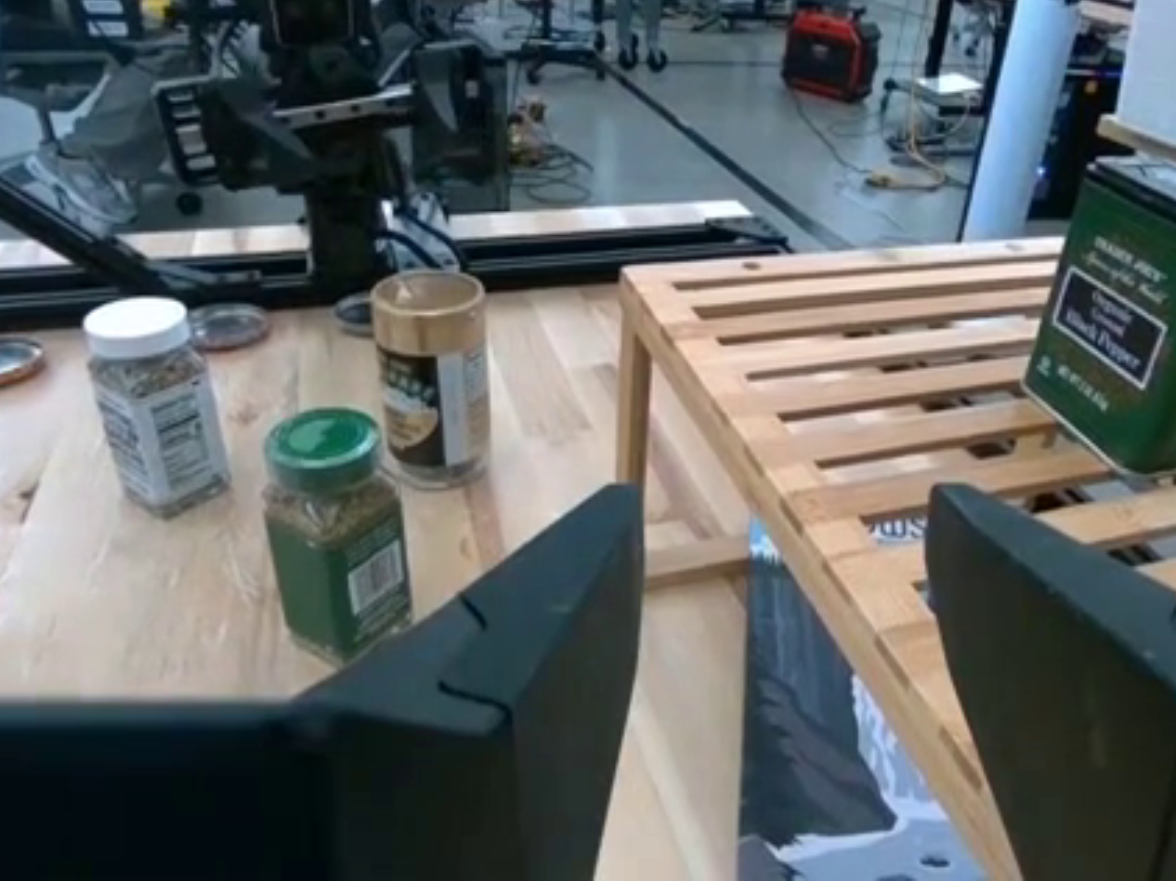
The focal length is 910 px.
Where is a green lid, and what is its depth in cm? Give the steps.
Position in the image: (324, 444)
Edges: (266, 456), (379, 445)
Span in the image = √((379 - 266)² + (456 - 445)²) = 114 px
Actual span ≈ 4.3 cm
Distance = focal length · actual span / span in the image = 910 · 4.3 / 114 = 34.3 cm
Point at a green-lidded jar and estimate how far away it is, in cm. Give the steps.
Position in the image: (335, 533)
Edges: (272, 546), (401, 523)
Span in the image = √((401 - 272)² + (546 - 523)²) = 131 px
Actual span ≈ 5.2 cm
Distance = focal length · actual span / span in the image = 910 · 5.2 / 131 = 36.1 cm
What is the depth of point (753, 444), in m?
0.272
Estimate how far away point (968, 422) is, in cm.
29.1
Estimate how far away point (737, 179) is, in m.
3.378
